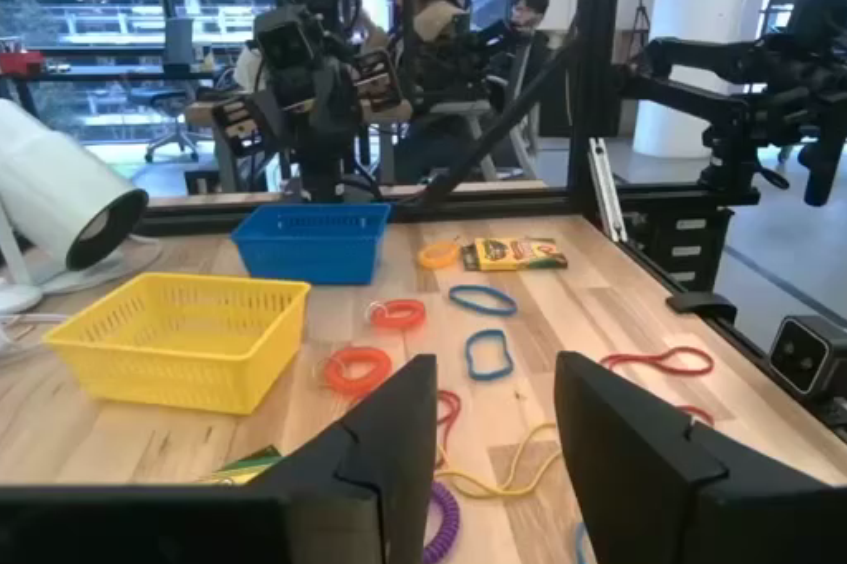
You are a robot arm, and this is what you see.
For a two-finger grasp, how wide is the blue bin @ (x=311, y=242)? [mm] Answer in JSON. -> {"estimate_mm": 146}
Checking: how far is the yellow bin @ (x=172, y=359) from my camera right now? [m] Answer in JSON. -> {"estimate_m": 0.346}
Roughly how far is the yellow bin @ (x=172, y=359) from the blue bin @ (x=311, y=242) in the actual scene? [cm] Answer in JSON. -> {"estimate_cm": 21.4}
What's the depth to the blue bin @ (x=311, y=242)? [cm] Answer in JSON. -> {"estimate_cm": 53.5}
